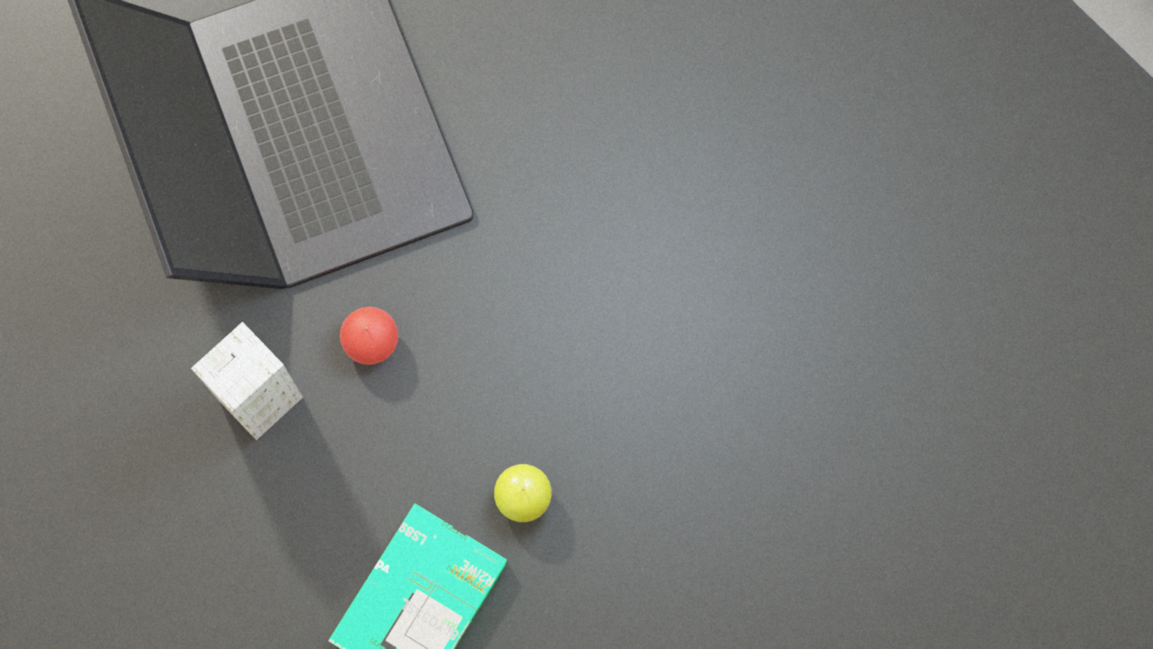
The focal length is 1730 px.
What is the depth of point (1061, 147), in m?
2.129
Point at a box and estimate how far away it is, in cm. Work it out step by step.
Position in the image: (248, 380)
Edges: (223, 404), (275, 357)
Apparent span = √((275 − 223)² + (404 − 357)²) = 70 px
True span ≈ 7.3 cm
Depth = focal length × true span ÷ apparent span = 1730 × 7.3 ÷ 70 = 180.4 cm
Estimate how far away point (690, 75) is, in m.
2.132
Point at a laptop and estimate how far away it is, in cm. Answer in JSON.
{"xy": [273, 136], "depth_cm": 208.0}
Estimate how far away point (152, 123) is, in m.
1.936
